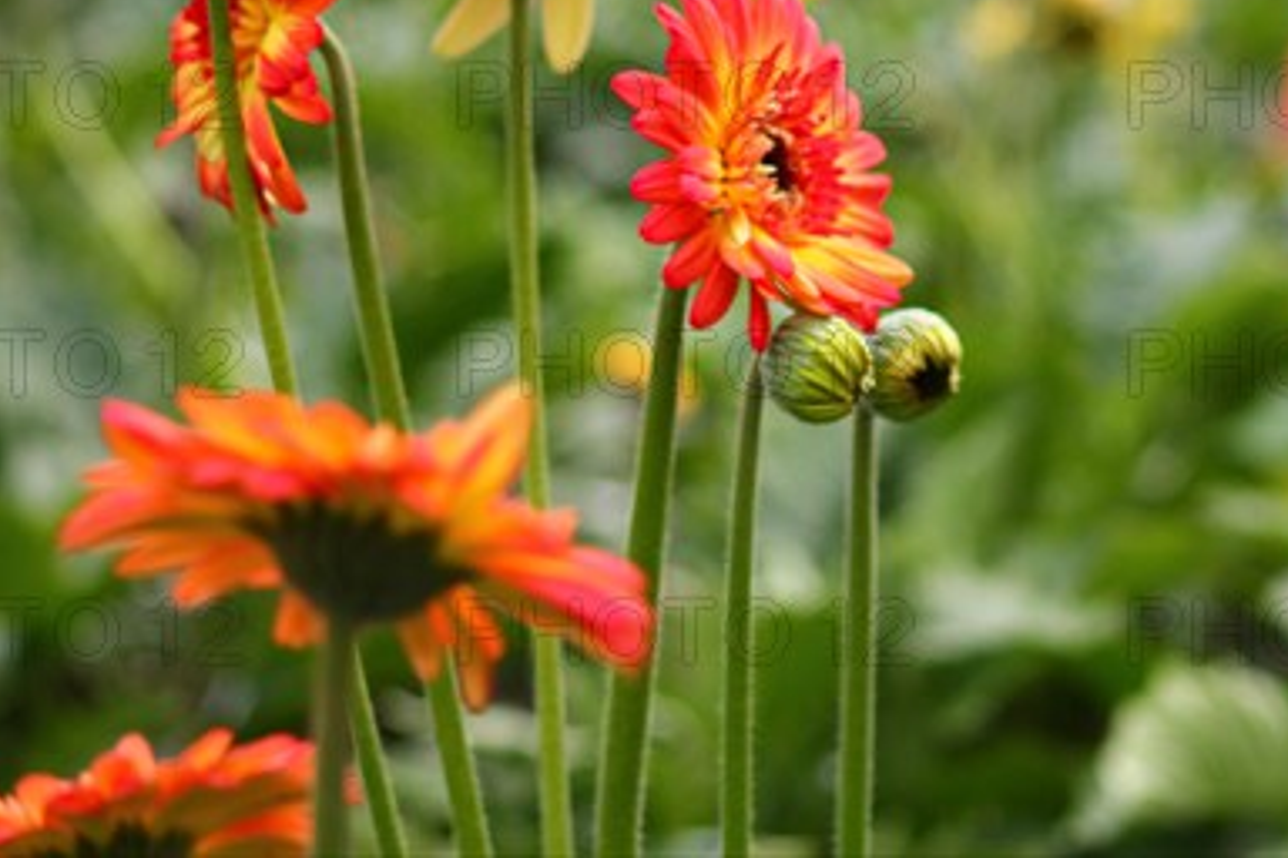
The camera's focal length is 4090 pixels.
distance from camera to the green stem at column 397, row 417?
82.6 centimeters

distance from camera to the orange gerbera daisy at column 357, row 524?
69.4 centimeters

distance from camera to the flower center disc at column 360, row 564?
69.4 centimeters

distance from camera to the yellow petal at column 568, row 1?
88.7 centimeters

